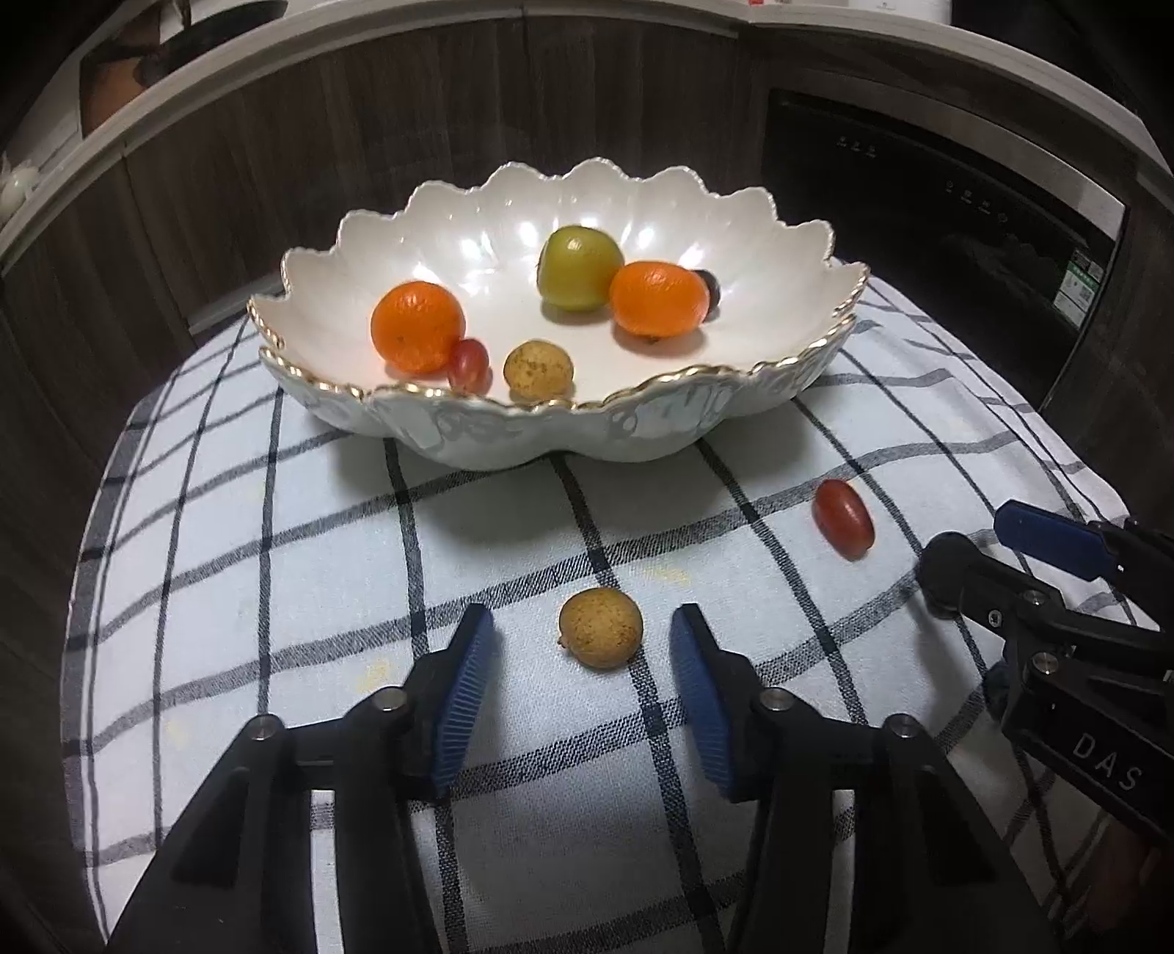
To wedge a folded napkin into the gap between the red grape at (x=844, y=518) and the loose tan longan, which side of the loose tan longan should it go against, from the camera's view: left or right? Right
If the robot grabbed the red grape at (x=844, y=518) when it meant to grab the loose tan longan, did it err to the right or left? Right
